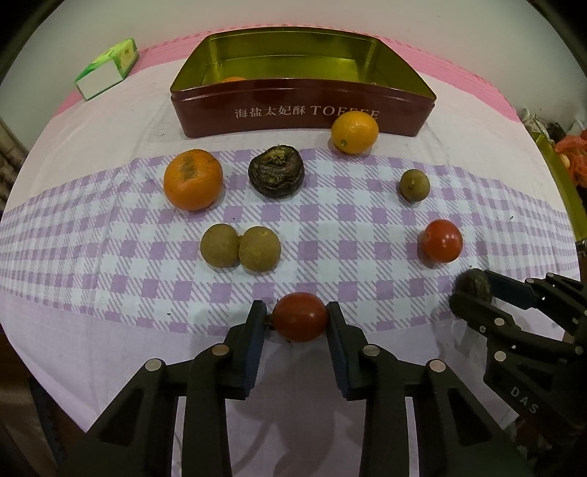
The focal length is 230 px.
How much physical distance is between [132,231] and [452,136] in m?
0.333

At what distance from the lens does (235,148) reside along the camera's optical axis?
0.542ft

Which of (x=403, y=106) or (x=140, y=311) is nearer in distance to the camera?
(x=140, y=311)

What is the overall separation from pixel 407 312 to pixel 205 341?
127mm

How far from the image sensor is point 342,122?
146 mm

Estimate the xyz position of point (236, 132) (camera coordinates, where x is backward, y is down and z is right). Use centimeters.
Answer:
(-17.2, -10.0, -5.0)

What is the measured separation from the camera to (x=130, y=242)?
131mm

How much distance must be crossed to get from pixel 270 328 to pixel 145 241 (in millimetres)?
105

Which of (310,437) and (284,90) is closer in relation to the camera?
(310,437)

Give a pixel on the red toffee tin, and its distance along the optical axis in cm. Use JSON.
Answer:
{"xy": [256, 114], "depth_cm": 15.7}

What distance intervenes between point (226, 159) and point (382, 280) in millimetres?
143

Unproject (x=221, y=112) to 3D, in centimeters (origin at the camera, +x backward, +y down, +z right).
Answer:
(-14.9, -10.8, -5.8)

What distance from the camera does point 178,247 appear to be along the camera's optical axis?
135 millimetres

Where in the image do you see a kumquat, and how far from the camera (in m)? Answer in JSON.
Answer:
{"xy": [355, 132], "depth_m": 0.146}

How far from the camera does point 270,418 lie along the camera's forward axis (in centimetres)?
10.5

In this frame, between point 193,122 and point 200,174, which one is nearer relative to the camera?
point 200,174

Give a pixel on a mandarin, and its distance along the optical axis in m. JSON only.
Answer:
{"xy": [192, 178], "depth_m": 0.120}

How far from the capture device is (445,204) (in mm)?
162

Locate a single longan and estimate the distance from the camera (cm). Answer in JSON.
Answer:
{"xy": [414, 184], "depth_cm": 14.2}

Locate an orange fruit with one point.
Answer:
[235, 78]

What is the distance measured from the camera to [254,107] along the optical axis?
0.150m

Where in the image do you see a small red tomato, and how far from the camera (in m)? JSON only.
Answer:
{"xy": [299, 316], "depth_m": 0.103}

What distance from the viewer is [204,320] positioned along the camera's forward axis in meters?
0.121
